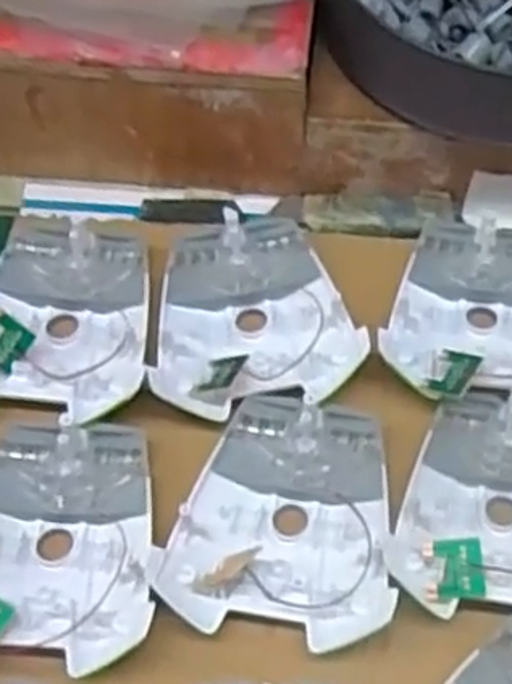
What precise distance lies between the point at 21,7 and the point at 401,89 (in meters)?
0.191

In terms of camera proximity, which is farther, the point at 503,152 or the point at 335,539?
the point at 503,152

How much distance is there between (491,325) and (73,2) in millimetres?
262

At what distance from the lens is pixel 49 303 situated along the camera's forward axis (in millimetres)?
490

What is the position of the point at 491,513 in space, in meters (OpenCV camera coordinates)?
(0.108, 0.078, 0.418)

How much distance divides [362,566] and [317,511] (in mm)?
38

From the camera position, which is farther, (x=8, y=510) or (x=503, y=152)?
(x=503, y=152)

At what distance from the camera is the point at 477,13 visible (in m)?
0.477

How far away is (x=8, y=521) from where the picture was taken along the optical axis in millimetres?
426

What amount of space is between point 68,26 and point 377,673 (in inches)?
13.28

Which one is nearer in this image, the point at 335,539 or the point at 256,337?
the point at 335,539

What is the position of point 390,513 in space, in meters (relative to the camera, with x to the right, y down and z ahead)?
(0.059, 0.076, 0.409)

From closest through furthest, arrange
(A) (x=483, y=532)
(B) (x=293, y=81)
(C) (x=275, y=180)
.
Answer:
(A) (x=483, y=532)
(B) (x=293, y=81)
(C) (x=275, y=180)

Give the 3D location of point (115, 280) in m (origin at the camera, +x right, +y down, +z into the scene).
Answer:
(-0.071, -0.031, 0.494)

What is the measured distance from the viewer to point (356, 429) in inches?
17.11

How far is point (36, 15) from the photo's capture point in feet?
1.566

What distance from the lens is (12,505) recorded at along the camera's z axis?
0.428 metres

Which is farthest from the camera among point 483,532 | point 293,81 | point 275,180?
point 275,180

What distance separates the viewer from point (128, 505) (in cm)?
42.7

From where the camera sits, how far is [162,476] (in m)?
0.434

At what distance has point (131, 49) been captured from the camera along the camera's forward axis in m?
0.466

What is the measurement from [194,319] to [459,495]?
159 mm

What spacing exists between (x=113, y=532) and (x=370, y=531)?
113 millimetres
